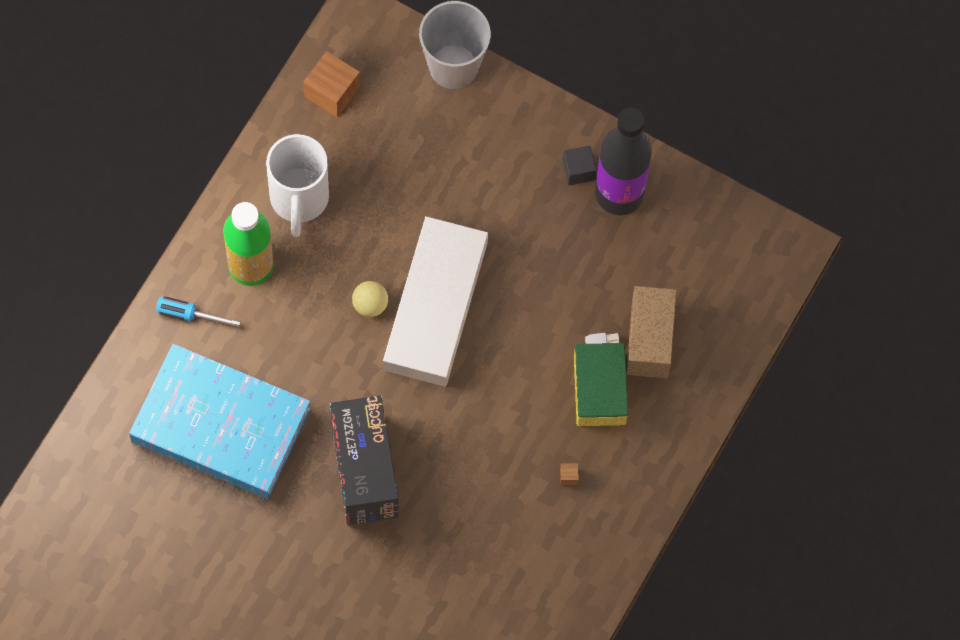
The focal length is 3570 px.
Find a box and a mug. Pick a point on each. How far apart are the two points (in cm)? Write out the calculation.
Box: at (651, 332), depth ~ 421.5 cm
Mug: at (298, 179), depth ~ 432.5 cm
Gap across the image ~ 46.1 cm
Depth gap = 432.5 - 421.5 = 11.0 cm
Total distance = sqrt(gap across the image**2 + depth gap**2) = sqrt(46.1**2 + 11.0**2) = 47.4 cm
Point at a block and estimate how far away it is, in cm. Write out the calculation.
Location: (331, 84)
Opposite edges: (318, 104), (345, 64)
Apparent size = sqrt((345 - 318)**2 + (104 - 64)**2) = 48 px
True size ~ 6.0 cm
Distance = focal length * true size / apparent size = 3570 * 6.0 / 48 = 446.2 cm
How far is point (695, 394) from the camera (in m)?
4.249
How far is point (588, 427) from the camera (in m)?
4.233
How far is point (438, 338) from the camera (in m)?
4.226
